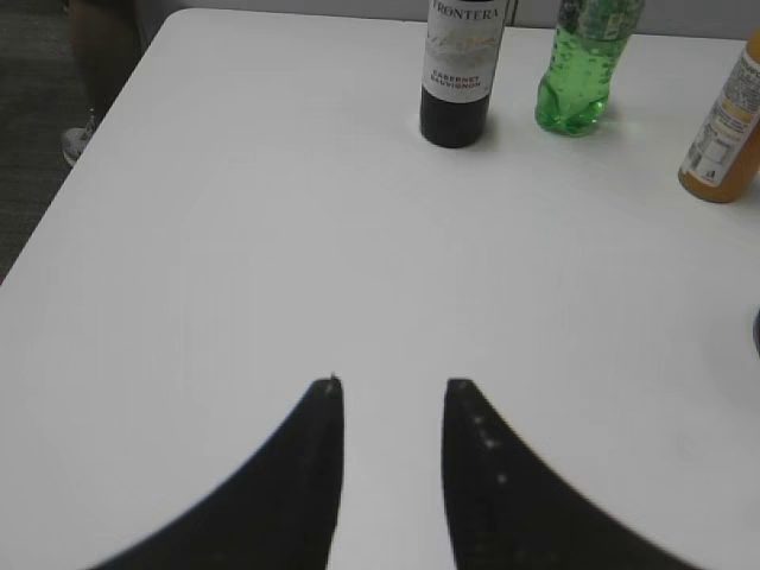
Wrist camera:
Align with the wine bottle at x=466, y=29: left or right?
Right, judging by the image.
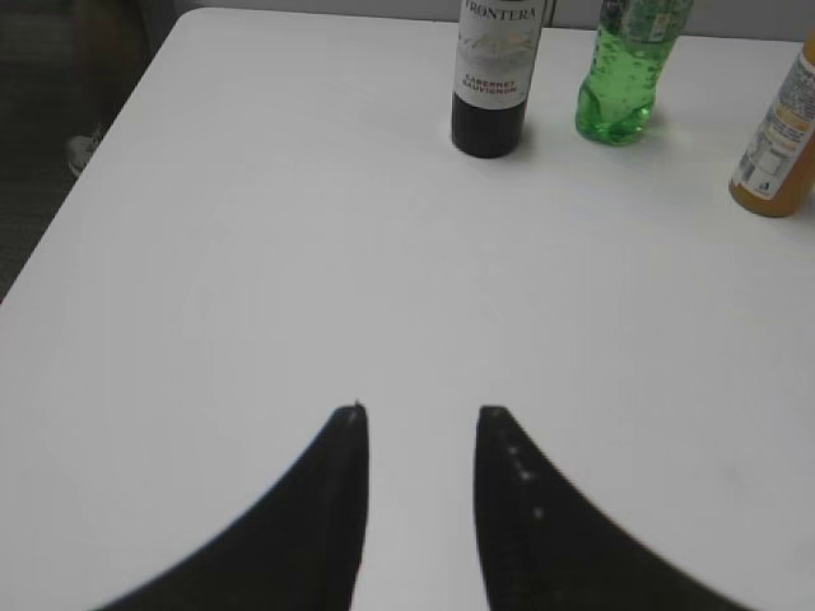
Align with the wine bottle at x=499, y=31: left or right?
Right, judging by the image.
